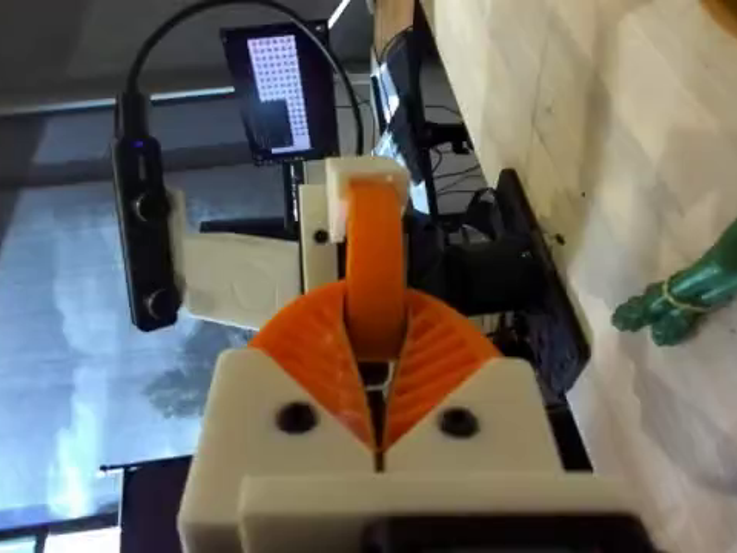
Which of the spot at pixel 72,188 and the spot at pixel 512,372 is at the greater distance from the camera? the spot at pixel 72,188
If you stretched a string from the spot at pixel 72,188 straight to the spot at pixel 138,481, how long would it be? around 1.70 meters
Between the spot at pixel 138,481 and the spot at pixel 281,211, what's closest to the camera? the spot at pixel 138,481
